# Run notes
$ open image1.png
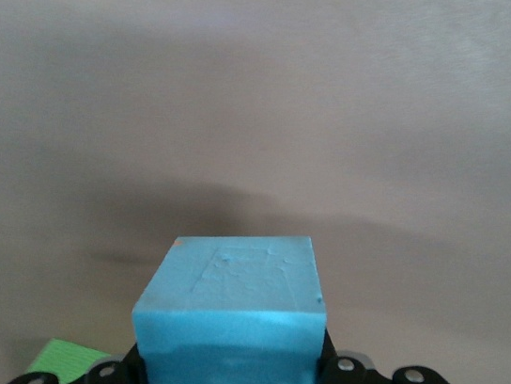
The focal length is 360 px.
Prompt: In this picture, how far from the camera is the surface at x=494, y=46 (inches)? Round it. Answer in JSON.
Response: {"answer_in": 7}

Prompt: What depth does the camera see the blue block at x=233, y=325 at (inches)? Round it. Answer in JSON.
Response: {"answer_in": 4}

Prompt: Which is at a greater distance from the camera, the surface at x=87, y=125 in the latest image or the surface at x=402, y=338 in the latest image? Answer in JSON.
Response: {"answer": "surface at x=402, y=338 in the latest image"}

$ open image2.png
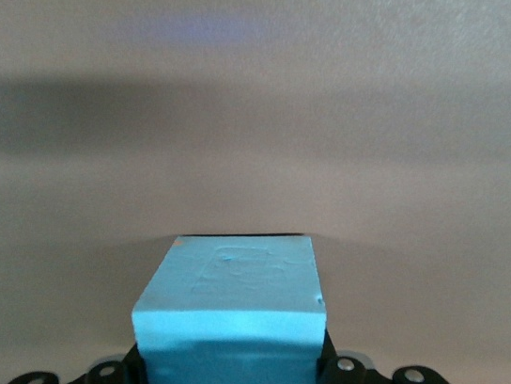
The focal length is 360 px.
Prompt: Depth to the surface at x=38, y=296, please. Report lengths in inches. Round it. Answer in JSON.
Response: {"answer_in": 7}

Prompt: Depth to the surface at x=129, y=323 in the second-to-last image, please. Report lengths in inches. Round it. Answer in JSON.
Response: {"answer_in": 11}

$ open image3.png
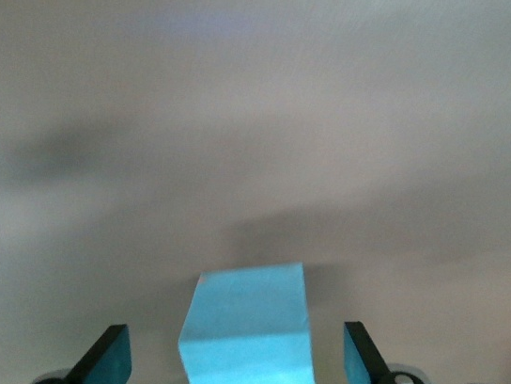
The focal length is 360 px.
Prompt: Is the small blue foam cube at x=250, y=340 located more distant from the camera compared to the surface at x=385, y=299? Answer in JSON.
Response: {"answer": false}

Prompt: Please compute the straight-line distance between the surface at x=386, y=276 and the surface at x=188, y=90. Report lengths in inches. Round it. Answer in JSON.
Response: {"answer_in": 6}

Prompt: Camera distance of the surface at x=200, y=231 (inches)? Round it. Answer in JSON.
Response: {"answer_in": 8}

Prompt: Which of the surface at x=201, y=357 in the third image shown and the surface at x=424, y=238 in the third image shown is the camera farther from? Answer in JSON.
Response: {"answer": "surface at x=424, y=238 in the third image shown"}

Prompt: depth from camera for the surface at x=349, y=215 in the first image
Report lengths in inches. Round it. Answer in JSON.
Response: {"answer_in": 9}

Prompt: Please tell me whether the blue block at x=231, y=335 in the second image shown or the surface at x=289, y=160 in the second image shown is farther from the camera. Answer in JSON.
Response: {"answer": "surface at x=289, y=160 in the second image shown"}

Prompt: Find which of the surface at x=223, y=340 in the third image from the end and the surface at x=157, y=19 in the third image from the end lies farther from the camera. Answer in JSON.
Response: {"answer": "surface at x=157, y=19 in the third image from the end"}

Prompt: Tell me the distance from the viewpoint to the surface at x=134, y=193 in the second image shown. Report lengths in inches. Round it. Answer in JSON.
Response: {"answer_in": 6}

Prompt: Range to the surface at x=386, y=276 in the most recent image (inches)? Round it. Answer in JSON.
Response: {"answer_in": 8}

